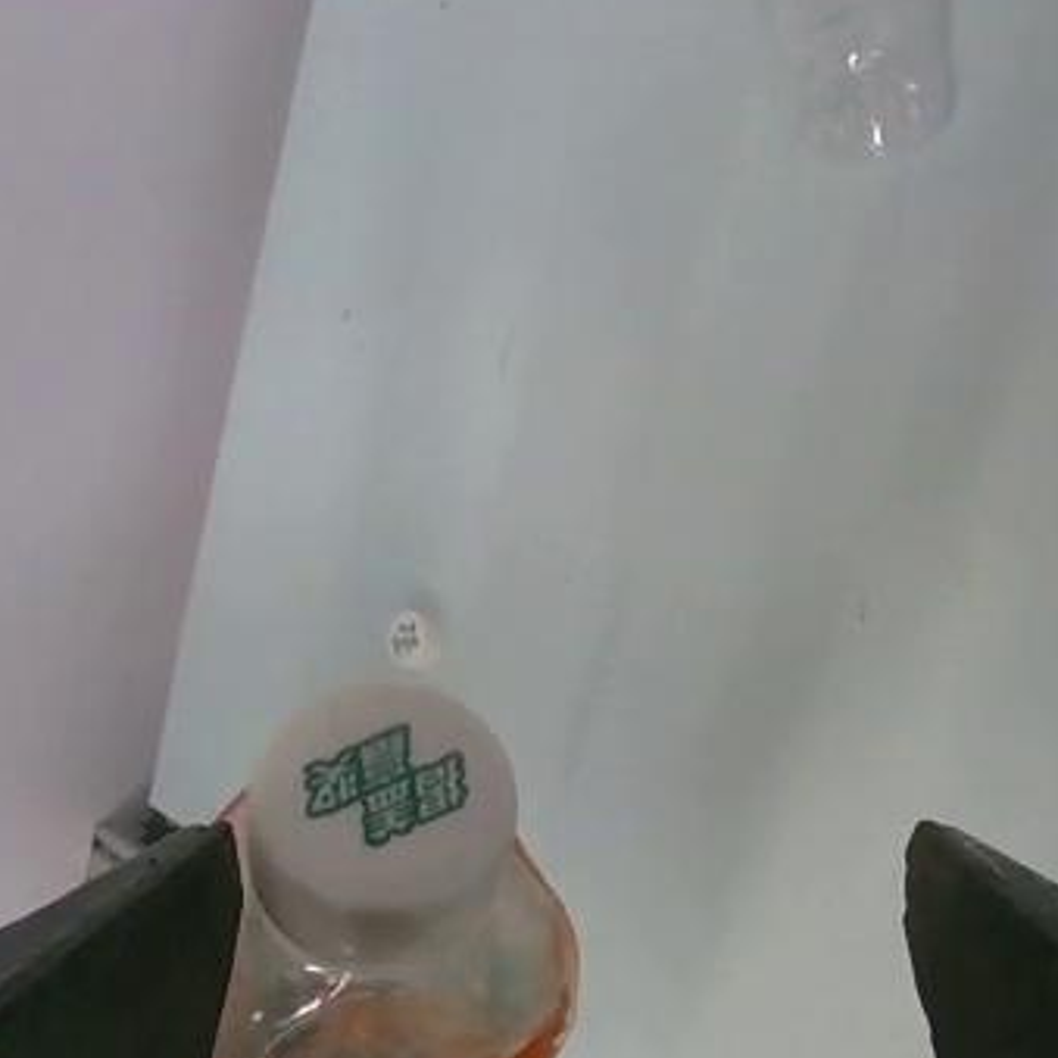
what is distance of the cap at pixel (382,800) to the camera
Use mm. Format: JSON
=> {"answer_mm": 145}
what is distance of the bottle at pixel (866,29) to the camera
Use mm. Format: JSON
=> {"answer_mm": 470}
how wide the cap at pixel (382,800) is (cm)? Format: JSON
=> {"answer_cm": 3.2}
